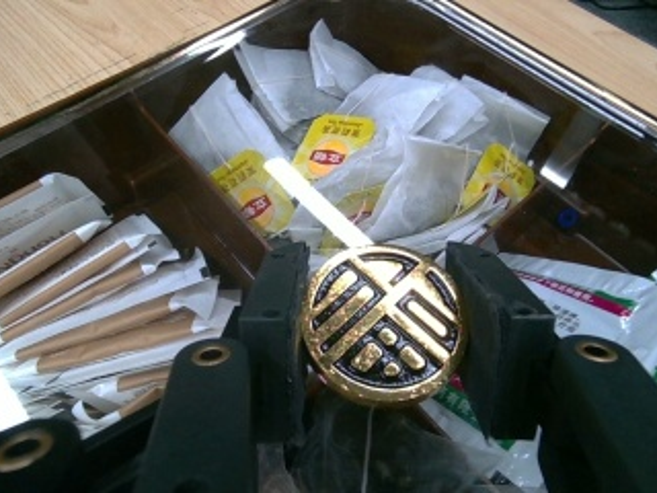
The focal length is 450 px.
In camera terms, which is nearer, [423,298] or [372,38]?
[423,298]

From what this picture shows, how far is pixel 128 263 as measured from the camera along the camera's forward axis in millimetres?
150

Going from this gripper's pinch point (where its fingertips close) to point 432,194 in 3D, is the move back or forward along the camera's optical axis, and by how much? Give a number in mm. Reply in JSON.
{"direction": "forward", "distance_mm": 50}

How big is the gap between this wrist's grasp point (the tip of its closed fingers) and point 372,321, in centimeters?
2.7

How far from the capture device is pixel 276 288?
0.08 meters

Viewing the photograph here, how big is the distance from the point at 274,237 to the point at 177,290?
4.2cm

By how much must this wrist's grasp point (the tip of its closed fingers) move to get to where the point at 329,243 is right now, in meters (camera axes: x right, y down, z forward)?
(-0.011, -0.010, 0.037)

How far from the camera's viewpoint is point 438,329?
0.280 feet

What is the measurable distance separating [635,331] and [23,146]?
201 millimetres

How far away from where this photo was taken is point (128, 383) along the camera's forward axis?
0.12m

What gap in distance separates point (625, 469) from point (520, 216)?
0.415 ft

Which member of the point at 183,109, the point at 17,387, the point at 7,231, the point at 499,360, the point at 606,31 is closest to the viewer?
the point at 499,360

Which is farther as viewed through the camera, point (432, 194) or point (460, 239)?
point (432, 194)

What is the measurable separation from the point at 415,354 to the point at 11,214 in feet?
0.45

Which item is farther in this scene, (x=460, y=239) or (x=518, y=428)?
(x=460, y=239)

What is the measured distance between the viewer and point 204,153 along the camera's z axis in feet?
0.57

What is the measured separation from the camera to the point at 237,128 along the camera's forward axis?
0.558 ft

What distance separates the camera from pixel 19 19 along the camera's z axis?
0.889 feet

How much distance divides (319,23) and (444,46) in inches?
2.23

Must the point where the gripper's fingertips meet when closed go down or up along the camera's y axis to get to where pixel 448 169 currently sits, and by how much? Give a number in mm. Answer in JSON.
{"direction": "up", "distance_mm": 37}

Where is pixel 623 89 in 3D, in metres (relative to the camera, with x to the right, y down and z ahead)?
(0.174, -0.093, 0.257)

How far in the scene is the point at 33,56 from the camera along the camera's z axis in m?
0.26

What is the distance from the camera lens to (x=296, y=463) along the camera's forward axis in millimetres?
108

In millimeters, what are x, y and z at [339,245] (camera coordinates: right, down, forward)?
(4, 0, 150)

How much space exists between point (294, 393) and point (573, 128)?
0.15 metres

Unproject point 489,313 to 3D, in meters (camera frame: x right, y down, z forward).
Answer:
(0.028, 0.011, 0.076)

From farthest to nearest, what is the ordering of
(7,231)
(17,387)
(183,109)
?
1. (183,109)
2. (7,231)
3. (17,387)
